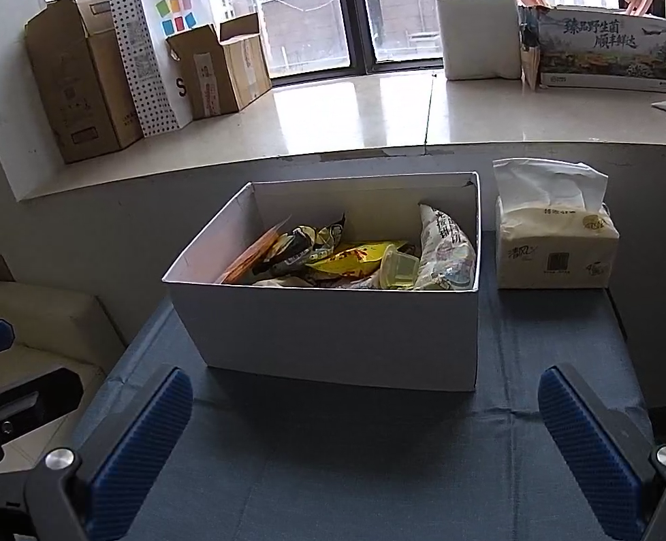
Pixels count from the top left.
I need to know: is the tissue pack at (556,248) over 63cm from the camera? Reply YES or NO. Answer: NO
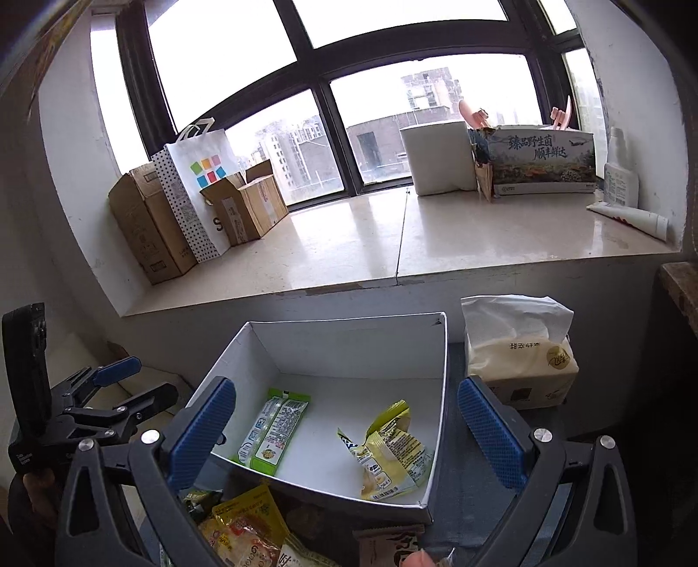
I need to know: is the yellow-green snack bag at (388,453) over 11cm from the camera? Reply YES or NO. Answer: YES
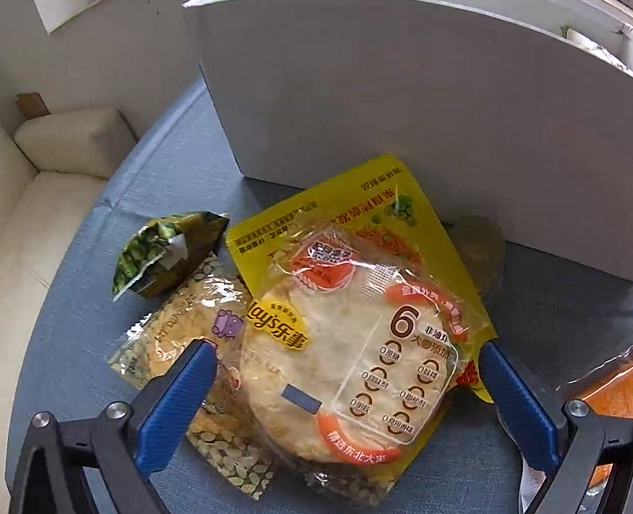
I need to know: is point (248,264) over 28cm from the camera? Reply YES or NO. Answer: NO
